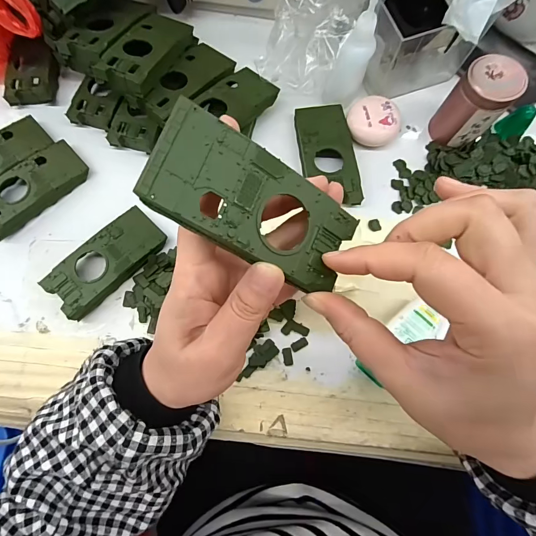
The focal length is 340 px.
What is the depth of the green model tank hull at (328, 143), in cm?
31.4
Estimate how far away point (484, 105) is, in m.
0.275
